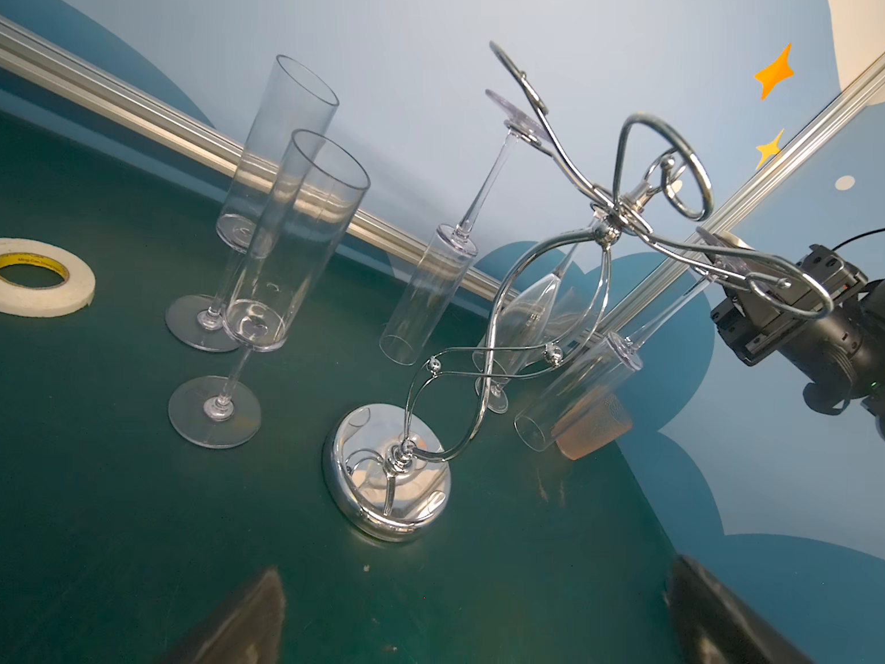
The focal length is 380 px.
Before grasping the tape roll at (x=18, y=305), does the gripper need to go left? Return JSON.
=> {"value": true}
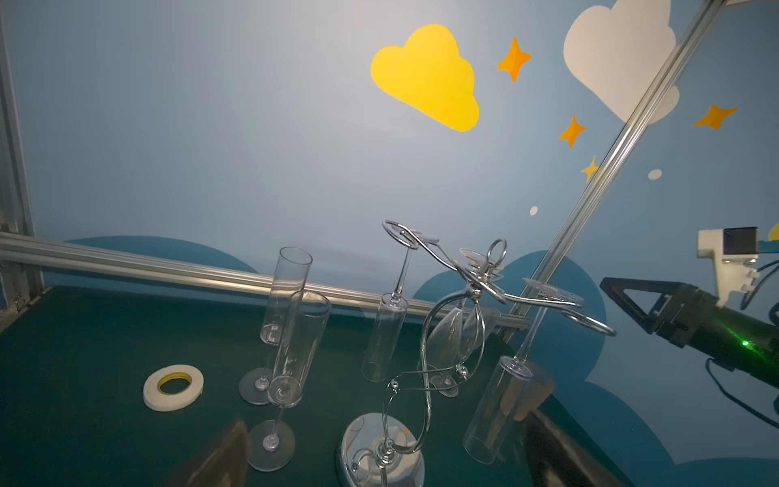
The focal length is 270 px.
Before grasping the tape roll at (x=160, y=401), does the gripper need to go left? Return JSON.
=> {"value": true}
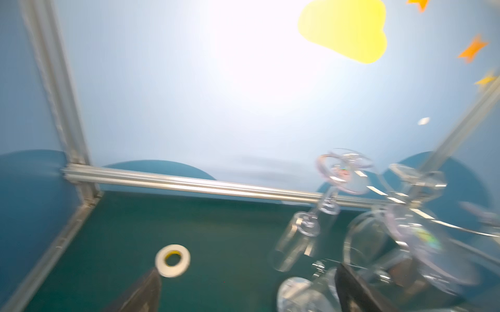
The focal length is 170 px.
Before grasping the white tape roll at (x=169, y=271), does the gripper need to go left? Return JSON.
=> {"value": true}
